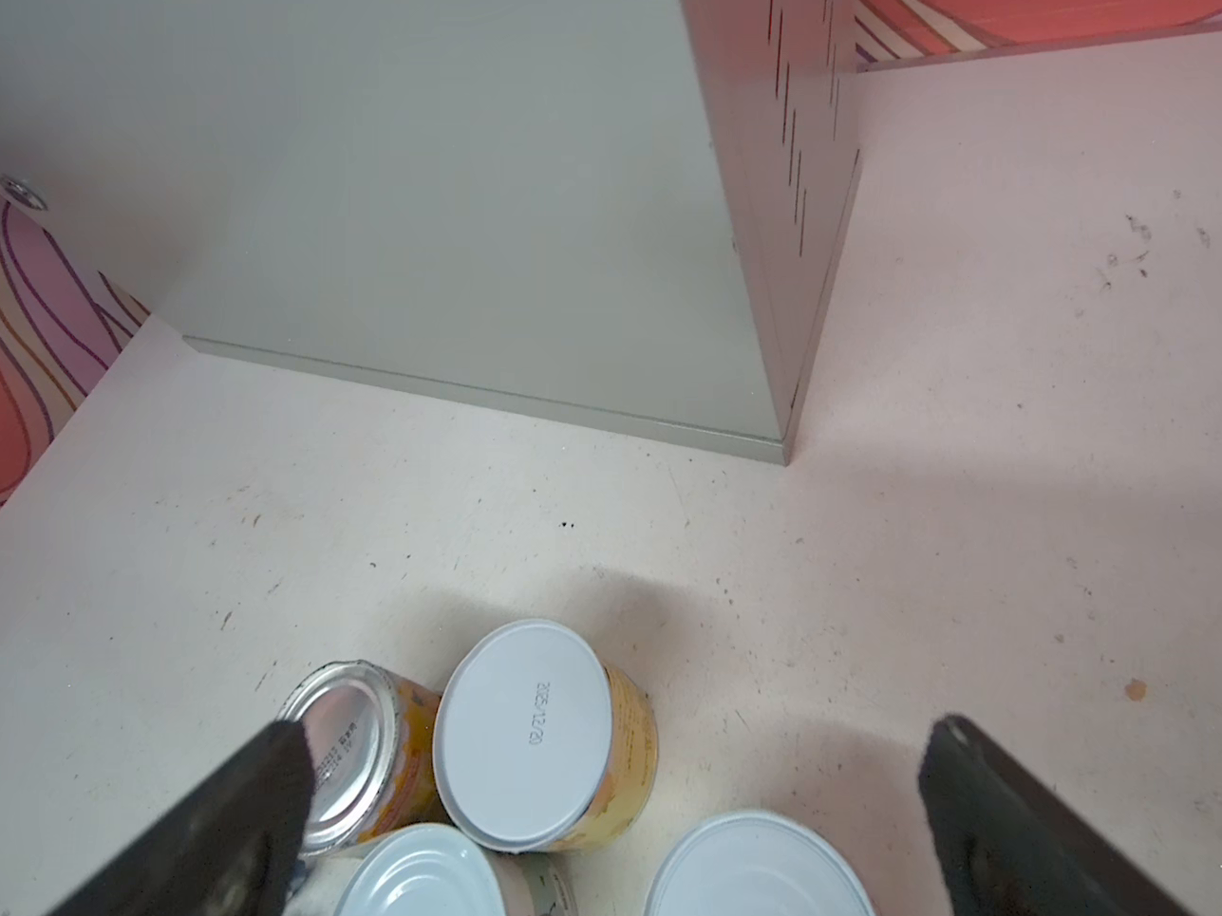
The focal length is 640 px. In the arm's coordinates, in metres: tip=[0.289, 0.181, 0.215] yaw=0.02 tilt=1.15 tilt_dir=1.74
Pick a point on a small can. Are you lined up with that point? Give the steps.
Small can: at (364, 713)
Spot straight below the gripper: (757, 840)
Offset right in the picture ≈ -0.148 m
Offset up in the picture ≈ 0.045 m
Picture right, in the arm's axes = (cos(yaw), sin(yaw)) = (cos(0.02), sin(0.02)) = (1.000, 0.020)
Picture up, in the arm's axes = (-sin(yaw), cos(yaw)) = (-0.020, 1.000)
Move = offset right × picture right + offset up × picture up = -0.148 × (1.000, 0.020) + 0.045 × (-0.020, 1.000) = (-0.149, 0.042) m
Target = tip + move = (0.289, 0.181) + (-0.149, 0.042) = (0.140, 0.223) m
Length of the move = √((-0.149)² + 0.042²) = 0.155 m
Lined up (within 0.02 m)? 0.155 ≥ 0.02, so no
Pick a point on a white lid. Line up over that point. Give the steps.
White lid: at (757, 891)
Spot straight below the gripper: (757, 840)
Offset right in the picture ≈ -0.001 m
Offset up in the picture ≈ -0.012 m
Picture right, in the arm's axes = (cos(yaw), sin(yaw)) = (cos(0.02), sin(0.02)) = (1.000, 0.020)
Picture up, in the arm's axes = (-sin(yaw), cos(yaw)) = (-0.020, 1.000)
Move = offset right × picture right + offset up × picture up = -0.001 × (1.000, 0.020) + (-0.012) × (-0.020, 1.000) = (-0.001, -0.012) m
Target = tip + move = (0.289, 0.181) + (-0.001, -0.012) = (0.288, 0.169) m
Length of the move = √((-0.001)² + (-0.012)²) = 0.012 m
Lined up before moving (within 0.02 m)? 0.012 < 0.02, so yes
